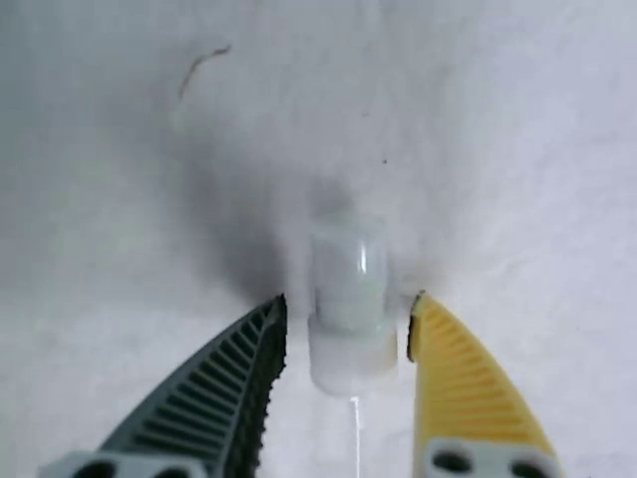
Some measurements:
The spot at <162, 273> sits 13.4 centimeters from the camera.
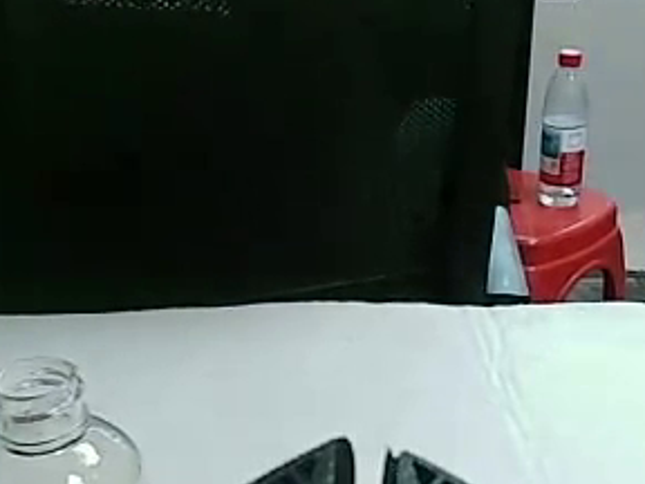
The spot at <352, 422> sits 39.9 centimeters from the camera.
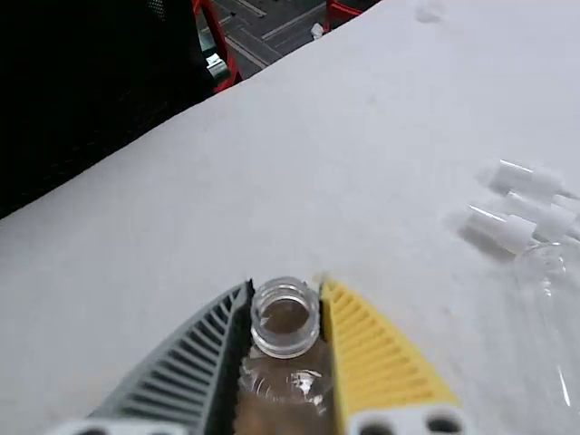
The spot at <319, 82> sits 38.3 centimeters from the camera.
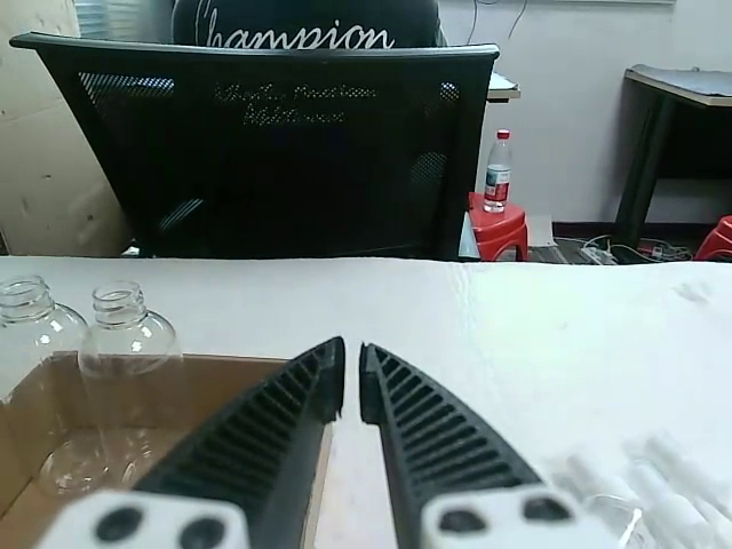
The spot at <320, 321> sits 39.6 centimeters from the camera.
